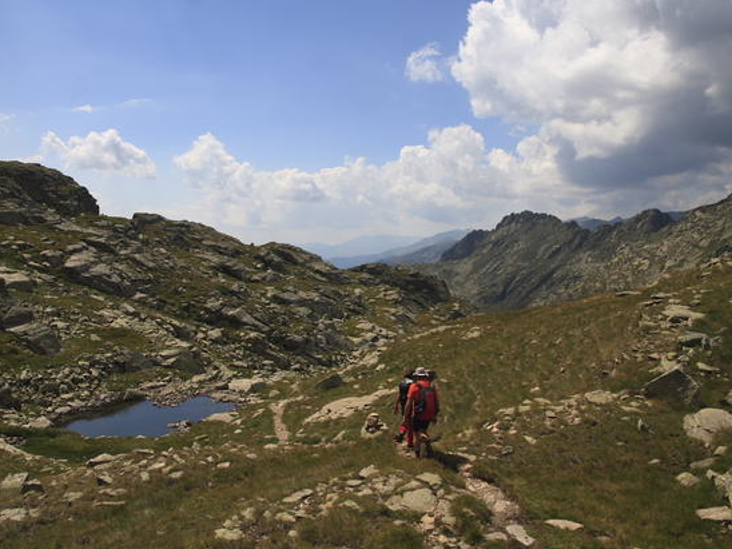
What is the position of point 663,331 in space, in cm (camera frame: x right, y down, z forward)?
(1736, 339, 2673)

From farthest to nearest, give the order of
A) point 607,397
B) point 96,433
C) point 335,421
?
point 96,433
point 335,421
point 607,397

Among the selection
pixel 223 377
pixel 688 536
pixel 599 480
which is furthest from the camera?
pixel 223 377

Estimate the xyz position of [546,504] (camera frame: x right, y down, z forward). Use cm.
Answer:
(584, 746, 1468)

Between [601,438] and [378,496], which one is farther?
[601,438]

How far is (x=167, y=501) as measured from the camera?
1707 centimetres

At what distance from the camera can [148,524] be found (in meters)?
15.0

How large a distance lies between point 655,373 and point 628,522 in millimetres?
11988

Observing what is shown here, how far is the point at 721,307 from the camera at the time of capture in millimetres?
26984

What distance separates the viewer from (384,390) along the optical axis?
33.7 metres

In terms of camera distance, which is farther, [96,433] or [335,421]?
[96,433]

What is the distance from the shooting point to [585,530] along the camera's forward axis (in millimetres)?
13085

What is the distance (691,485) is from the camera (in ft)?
48.9

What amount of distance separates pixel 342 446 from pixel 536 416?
9722 millimetres

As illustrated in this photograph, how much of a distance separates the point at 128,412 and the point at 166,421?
482 centimetres

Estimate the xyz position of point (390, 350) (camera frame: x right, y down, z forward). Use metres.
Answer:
(2.46, 7.85, 45.67)

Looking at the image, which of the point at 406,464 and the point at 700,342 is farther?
the point at 700,342

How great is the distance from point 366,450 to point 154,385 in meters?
39.2

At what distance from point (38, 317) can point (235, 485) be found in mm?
50164

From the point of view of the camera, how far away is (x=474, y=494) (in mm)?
15191

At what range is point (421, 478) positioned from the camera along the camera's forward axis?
15531 millimetres

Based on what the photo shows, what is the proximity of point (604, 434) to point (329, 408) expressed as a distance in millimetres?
19018

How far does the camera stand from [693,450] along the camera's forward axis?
665 inches
